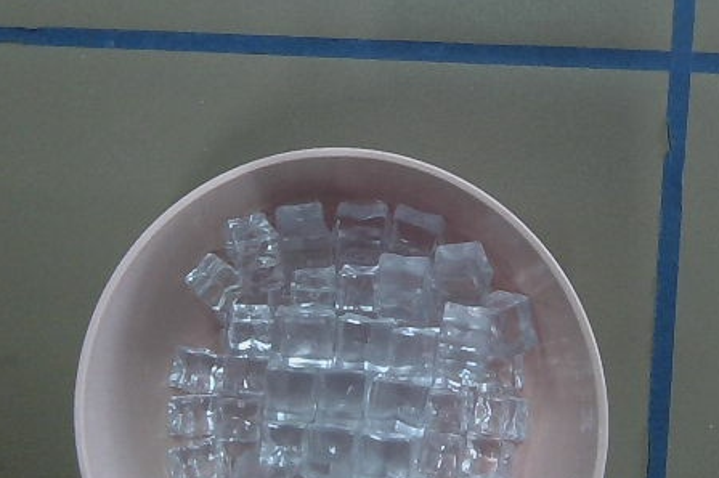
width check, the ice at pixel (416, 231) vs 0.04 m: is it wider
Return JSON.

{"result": false}

